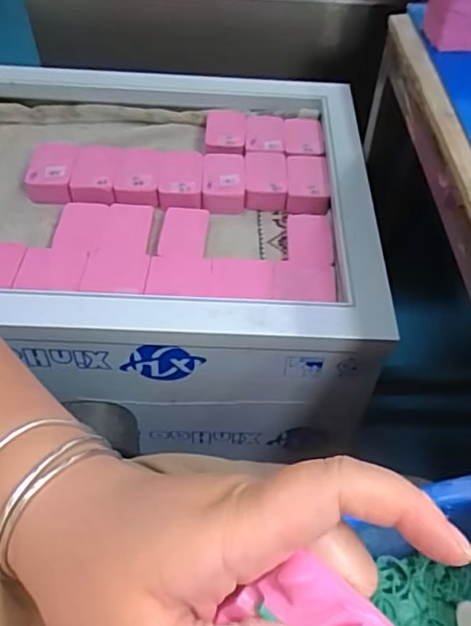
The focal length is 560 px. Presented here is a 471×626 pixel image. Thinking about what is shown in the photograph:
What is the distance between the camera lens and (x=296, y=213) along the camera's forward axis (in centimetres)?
59.5

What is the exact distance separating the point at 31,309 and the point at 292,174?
12.40 inches

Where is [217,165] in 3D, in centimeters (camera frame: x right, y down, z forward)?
(-2.0, -16.3, 60.8)

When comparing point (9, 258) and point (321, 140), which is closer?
point (9, 258)

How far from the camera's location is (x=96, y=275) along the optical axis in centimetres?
53.2

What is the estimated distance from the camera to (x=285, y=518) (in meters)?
0.156

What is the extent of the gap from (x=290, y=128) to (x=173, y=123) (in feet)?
0.484

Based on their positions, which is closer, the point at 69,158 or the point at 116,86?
the point at 69,158

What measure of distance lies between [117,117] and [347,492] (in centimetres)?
63.9

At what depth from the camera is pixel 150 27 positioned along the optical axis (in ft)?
2.609

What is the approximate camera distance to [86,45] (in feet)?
2.853

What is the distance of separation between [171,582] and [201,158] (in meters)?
0.517

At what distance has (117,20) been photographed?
2.632ft

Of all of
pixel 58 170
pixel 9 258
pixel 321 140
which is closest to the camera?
pixel 9 258

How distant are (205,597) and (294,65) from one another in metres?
0.803

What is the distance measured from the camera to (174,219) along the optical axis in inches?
23.00

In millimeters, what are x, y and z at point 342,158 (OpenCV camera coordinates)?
(120, -173, 612)

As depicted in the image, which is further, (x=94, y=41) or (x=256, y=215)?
(x=94, y=41)

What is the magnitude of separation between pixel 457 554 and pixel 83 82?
68.4 centimetres

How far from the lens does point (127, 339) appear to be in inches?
18.16

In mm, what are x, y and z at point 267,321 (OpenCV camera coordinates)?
(27, 7, 463)

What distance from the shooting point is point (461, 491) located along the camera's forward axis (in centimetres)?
28.8

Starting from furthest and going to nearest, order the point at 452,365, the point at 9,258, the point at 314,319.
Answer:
the point at 452,365, the point at 9,258, the point at 314,319
